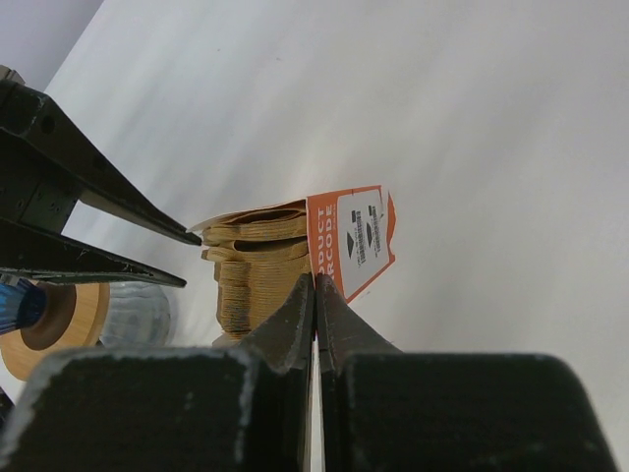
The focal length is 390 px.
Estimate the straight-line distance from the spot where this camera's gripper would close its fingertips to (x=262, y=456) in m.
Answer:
0.107

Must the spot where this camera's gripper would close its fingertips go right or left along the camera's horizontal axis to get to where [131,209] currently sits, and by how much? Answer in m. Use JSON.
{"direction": "left", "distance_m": 0.103}

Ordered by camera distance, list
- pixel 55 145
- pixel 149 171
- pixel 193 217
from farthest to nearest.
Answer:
pixel 149 171 > pixel 193 217 > pixel 55 145

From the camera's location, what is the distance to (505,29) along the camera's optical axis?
1.267 feet

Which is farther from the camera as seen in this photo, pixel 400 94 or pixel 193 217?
pixel 193 217

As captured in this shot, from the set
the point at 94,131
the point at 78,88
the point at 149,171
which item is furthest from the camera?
the point at 78,88

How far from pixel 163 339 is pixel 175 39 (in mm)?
446

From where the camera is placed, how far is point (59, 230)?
22.6 centimetres

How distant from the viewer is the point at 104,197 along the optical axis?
8.16 inches

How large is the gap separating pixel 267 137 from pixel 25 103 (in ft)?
0.971

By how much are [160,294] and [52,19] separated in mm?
603

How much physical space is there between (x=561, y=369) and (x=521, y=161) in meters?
0.349

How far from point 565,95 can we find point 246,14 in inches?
16.47

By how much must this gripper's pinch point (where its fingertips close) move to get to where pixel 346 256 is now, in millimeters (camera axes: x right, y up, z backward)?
(14, 7, -13)

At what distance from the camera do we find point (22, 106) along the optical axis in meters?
0.170

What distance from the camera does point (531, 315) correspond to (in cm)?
29.9

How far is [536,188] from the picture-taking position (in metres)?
0.328

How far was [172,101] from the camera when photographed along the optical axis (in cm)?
54.2

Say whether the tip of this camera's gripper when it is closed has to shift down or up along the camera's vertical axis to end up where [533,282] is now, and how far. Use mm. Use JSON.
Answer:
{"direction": "down", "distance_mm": 24}

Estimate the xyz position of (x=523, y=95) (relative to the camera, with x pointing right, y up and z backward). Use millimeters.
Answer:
(192, 124, -358)

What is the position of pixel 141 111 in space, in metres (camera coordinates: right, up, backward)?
(-0.251, 0.172, -0.562)

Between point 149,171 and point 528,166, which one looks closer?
point 528,166

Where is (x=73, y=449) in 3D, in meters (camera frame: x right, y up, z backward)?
(-0.019, -0.018, -0.031)

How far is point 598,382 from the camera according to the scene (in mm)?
271

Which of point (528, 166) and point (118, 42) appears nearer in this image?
point (528, 166)

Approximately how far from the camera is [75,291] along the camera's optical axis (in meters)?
0.328

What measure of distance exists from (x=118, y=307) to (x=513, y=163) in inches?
15.27
